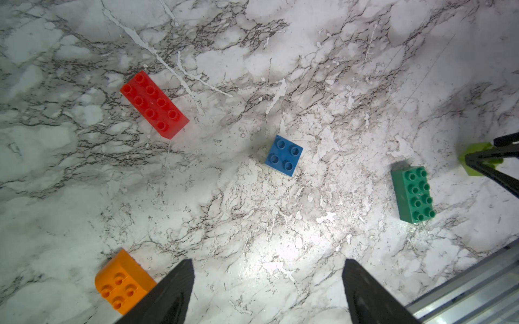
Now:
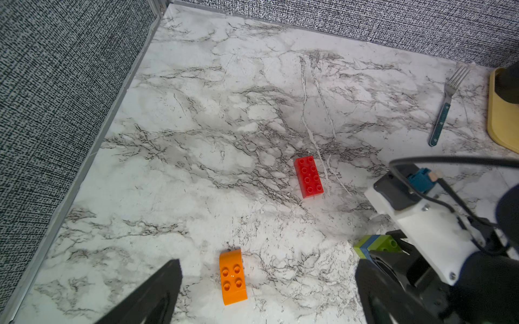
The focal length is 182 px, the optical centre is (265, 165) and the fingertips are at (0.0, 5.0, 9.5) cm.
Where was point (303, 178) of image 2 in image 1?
[143, 113]
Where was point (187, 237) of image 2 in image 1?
[46, 280]
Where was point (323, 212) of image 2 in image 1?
[205, 141]
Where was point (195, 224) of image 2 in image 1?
[44, 260]
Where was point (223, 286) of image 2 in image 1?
[114, 304]
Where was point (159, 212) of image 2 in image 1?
out of view
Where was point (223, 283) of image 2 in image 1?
[113, 302]
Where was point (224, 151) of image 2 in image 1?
[13, 142]
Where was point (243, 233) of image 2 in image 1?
[115, 230]
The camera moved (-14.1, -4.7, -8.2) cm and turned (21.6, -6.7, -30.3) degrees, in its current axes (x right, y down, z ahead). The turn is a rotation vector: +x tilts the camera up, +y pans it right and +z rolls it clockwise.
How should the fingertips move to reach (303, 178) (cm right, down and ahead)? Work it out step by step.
In image 1: (143, 113)
Lens distortion: small
Without the rotation = (143, 113) rotated by (-21.6, 6.7, 30.3) degrees = (199, 139)
Disparity in x = 199 − 303 = -104 px
Pixels from centre = 199 − 265 = -66 px
Depth = (focal length × move right − pixels from centre × move ahead) / disparity = (182 × (-14.1) − (-66) × (-8.2)) / (-104) = (-2566.2 − 541.2) / (-104) = -3107.4 / (-104) = 29.9 cm
Right of the camera = (x − centre x) × depth / focal length = (303 − 265) × 29.9 / 182 = 6.2 cm
Down from the camera = (y − centre y) × depth / focal length = (178 − 165) × 29.9 / 182 = 2.1 cm
From the fingertips = (right, down, depth) − fingertips = (6.2, 2.1, 29.9) − (0.0, 5.0, 9.5) = (6.2, -2.9, 20.4) cm
Between the fingers? no
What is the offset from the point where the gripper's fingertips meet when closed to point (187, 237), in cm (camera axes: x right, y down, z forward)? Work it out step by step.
In image 1: (46, 280)
Lens distortion: small
Without the rotation = (46, 280) rotated by (-21.6, 6.7, 30.3) degrees = (12, 225)
Disparity in x = 12 − 187 = -175 px
Pixels from centre = 12 − 265 = -253 px
Depth = (focal length × move right − pixels from centre × move ahead) / disparity = (182 × (-14.1) − (-253) × (-8.2)) / (-175) = (-2566.2 − 2074.6) / (-175) = -4640.8 / (-175) = 26.5 cm
Right of the camera ≈ -11.4 cm
Down from the camera ≈ 9.9 cm
From the fingertips = (right, down, depth) − fingertips = (-11.4, 9.9, 26.5) − (0.0, 5.0, 9.5) = (-11.4, 4.9, 17.0) cm
Between the fingers? no
